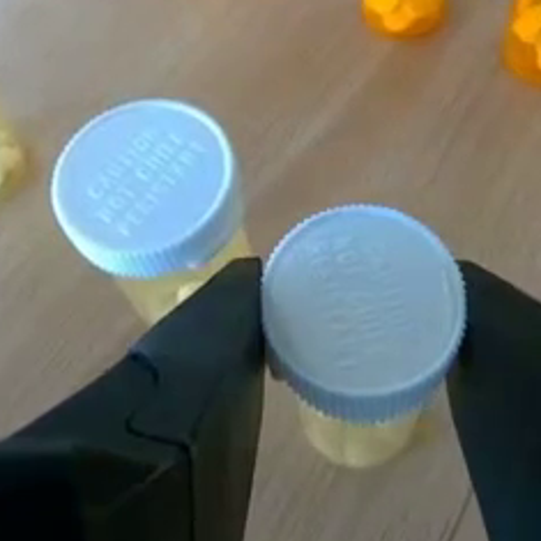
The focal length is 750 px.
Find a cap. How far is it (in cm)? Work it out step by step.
Position in the image: (362, 277)
Edges: (363, 206), (363, 422)
Apparent span = 422 - 206 = 216 px
Physical span: about 2.8 cm
Distance = focal length * physical span / apparent span = 750 * 2.8 / 216 = 9.7 cm
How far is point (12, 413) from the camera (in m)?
0.154
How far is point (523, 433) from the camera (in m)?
0.076
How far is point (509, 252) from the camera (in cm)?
16.5
